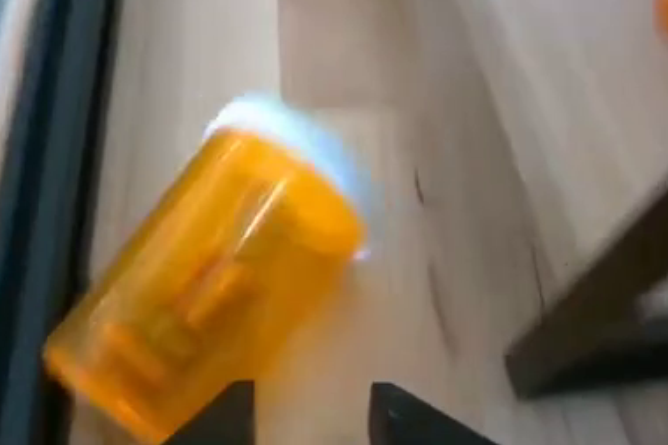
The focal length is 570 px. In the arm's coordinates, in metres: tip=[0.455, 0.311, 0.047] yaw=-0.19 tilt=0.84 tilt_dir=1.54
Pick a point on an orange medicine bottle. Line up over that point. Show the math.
Orange medicine bottle: pixel (248, 240)
Going straight down, the gripper lands at: (326, 437)
Offset right in the image ~ -0.009 m
Offset up in the image ~ 0.028 m
Image right, in the arm's axes = (cos(yaw), sin(yaw)) = (cos(-0.19), sin(-0.19)) = (0.982, -0.189)
Image up, in the arm's axes = (-sin(yaw), cos(yaw)) = (0.189, 0.982)
Move = offset right * image right + offset up * image up = -0.009 * (0.982, -0.189) + 0.028 * (0.189, 0.982) = (-0.004, 0.029) m
Target = tip + move = (0.455, 0.311) + (-0.004, 0.029) = (0.451, 0.340) m
Length of the move = sqrt((-0.004)**2 + 0.029**2) = 0.029 m
Lined up already (within 0.02 m)? 0.029 >= 0.02, so no
